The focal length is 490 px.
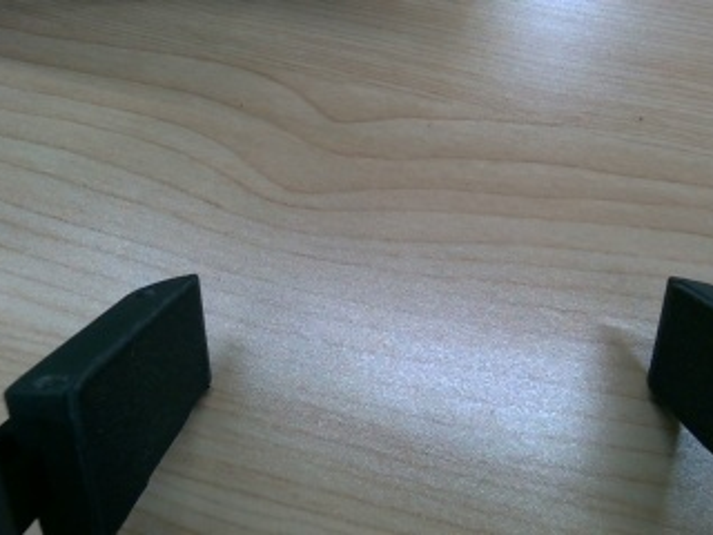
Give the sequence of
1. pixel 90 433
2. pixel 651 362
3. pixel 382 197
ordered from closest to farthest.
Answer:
pixel 90 433 → pixel 651 362 → pixel 382 197

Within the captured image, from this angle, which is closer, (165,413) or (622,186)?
(165,413)

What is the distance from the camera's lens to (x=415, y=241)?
0.134m

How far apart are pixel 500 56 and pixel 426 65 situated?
0.026 metres

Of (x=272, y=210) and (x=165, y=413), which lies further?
(x=272, y=210)

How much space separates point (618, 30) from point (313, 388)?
0.166m

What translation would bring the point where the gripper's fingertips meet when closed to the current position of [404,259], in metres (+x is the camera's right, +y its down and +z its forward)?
(-0.002, -0.009, 0.020)

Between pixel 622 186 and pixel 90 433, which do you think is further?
pixel 622 186

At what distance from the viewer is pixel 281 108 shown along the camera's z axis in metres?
0.160

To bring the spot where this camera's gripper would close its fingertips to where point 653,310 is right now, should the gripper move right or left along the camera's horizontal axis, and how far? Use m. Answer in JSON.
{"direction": "right", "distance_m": 0.061}

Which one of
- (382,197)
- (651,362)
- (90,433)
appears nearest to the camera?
(90,433)

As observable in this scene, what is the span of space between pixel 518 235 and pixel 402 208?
0.110ft

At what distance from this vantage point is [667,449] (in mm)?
105

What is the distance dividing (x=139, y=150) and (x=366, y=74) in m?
0.078

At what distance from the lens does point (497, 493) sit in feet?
0.343

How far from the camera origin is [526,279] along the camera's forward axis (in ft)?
0.414

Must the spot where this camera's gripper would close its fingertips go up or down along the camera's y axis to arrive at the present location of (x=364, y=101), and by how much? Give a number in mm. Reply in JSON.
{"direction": "up", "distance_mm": 61}

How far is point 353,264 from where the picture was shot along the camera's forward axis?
0.132m

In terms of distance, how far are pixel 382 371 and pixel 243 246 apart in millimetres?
52

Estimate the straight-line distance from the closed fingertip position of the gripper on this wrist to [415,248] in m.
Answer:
0.024

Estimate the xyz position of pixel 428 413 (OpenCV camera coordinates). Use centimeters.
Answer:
(1.7, 3.4, 11.2)

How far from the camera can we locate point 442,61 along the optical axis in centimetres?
16.7

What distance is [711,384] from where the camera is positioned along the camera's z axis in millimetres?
73

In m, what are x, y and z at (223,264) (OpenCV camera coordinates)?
(-0.036, -0.001, 0.134)

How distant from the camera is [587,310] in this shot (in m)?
0.121

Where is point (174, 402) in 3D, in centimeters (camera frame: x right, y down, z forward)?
(-3.0, 2.2, 8.2)

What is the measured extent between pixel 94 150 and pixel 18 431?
11.9 centimetres
